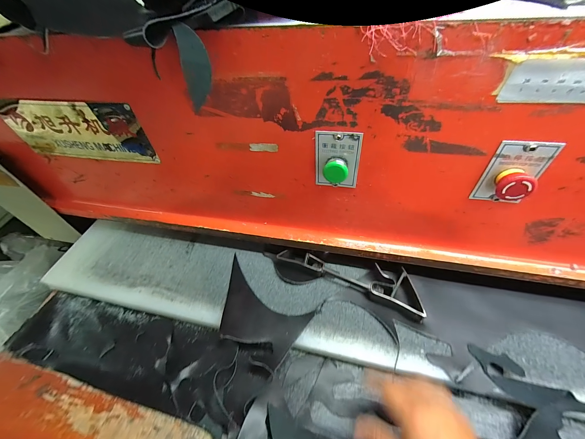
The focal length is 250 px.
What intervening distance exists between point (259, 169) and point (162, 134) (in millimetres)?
158

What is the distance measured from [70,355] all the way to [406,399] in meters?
0.56

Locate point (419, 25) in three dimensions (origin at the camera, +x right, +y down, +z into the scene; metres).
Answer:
(0.111, -0.171, 0.224)

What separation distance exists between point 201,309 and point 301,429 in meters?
0.25

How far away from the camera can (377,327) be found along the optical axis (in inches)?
17.05

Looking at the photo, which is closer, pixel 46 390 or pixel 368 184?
pixel 368 184

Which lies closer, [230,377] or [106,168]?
[230,377]

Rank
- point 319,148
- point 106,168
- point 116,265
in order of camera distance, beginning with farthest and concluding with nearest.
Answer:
1. point 116,265
2. point 106,168
3. point 319,148

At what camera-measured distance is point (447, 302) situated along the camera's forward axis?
462 mm

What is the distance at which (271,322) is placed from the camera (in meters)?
0.45

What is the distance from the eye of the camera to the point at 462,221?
0.39 metres

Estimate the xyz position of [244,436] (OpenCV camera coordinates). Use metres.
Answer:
(-0.066, 0.301, 0.353)

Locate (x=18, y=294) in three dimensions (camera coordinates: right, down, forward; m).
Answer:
(-0.605, 0.166, 0.563)

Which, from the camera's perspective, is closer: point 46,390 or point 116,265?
point 46,390

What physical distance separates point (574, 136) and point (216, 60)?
0.39 m

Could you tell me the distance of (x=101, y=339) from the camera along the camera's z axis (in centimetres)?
48.1

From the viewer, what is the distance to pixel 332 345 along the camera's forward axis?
423 millimetres

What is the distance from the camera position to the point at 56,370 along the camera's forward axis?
436mm

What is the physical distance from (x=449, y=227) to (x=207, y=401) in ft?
1.55

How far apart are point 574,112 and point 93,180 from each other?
0.75 metres

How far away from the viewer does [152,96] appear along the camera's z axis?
34.4 cm

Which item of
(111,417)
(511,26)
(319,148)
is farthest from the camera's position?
(111,417)

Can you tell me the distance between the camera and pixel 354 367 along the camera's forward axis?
428 millimetres
